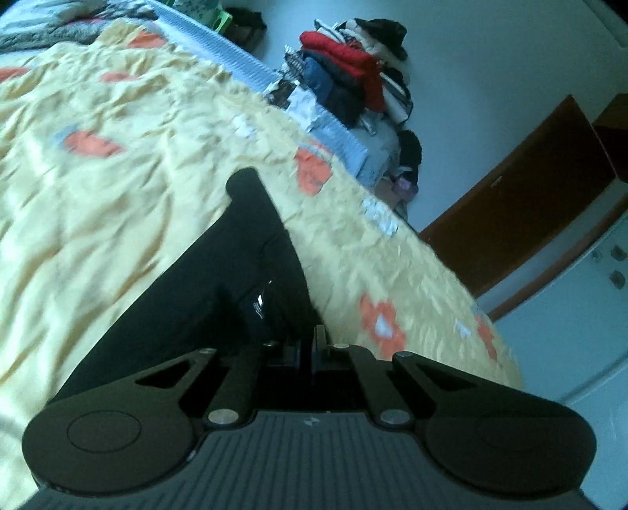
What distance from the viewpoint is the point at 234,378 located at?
0.248ft

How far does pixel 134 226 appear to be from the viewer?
0.735 ft

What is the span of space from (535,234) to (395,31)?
2.098 m

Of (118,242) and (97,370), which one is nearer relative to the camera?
(97,370)

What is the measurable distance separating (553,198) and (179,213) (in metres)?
2.910

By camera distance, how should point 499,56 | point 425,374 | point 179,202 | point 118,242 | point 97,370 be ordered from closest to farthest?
point 425,374
point 97,370
point 118,242
point 179,202
point 499,56

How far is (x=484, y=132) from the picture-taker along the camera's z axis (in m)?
1.978

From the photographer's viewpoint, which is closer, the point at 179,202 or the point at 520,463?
the point at 520,463

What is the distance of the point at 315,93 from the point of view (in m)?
1.450

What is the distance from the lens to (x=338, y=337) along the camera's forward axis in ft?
1.015

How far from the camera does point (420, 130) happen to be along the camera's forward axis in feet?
7.104

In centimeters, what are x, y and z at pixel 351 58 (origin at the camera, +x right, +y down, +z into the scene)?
(24.8, -120.4, 140.5)

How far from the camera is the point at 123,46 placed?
0.377 meters

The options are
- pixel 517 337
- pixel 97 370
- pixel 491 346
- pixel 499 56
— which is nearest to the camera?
pixel 97 370

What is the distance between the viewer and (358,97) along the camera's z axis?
1.593 meters

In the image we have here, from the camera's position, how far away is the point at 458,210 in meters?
2.309

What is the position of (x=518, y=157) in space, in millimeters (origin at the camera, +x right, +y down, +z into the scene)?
(1799, -900, 1921)

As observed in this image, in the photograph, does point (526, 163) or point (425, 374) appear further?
point (526, 163)

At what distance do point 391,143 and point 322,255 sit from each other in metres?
1.799

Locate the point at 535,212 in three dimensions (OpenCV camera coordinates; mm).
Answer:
(2047, -447, 2030)

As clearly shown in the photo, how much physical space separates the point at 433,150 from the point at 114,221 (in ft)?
8.258

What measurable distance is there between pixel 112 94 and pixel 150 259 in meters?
0.281

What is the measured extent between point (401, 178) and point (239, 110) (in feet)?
5.990
